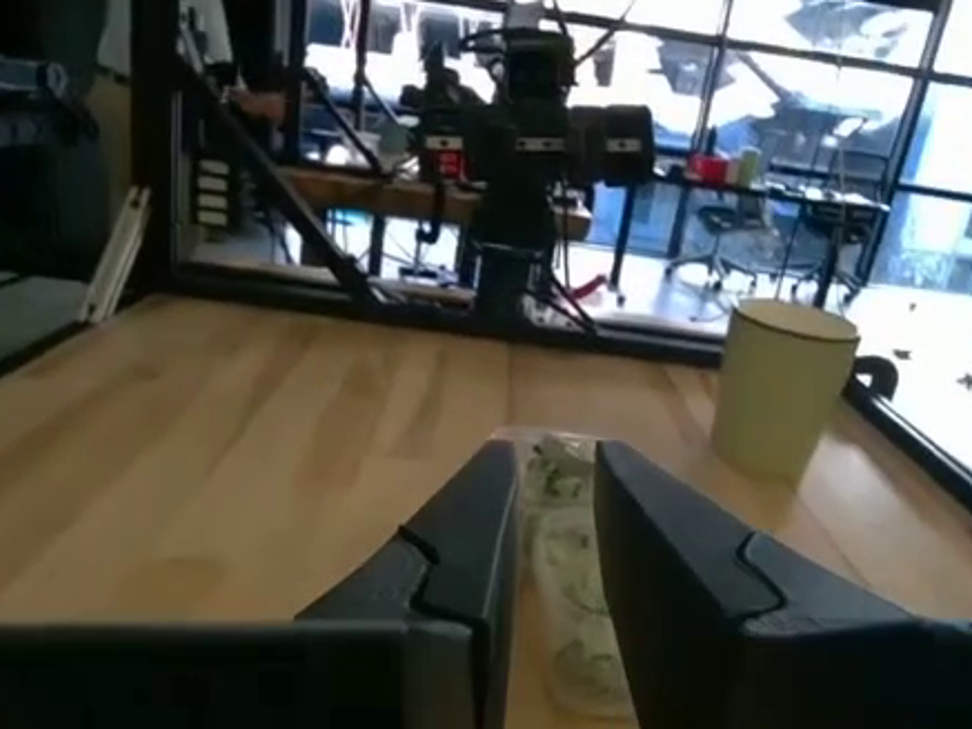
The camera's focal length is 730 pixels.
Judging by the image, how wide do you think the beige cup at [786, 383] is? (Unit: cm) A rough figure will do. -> About 8 cm.
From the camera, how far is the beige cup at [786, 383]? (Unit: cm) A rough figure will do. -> About 52 cm.
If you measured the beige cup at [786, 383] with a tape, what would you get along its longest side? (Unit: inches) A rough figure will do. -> About 5 in.
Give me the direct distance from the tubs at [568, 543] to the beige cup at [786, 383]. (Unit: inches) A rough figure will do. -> About 10 in.
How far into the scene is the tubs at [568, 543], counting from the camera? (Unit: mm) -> About 334 mm.
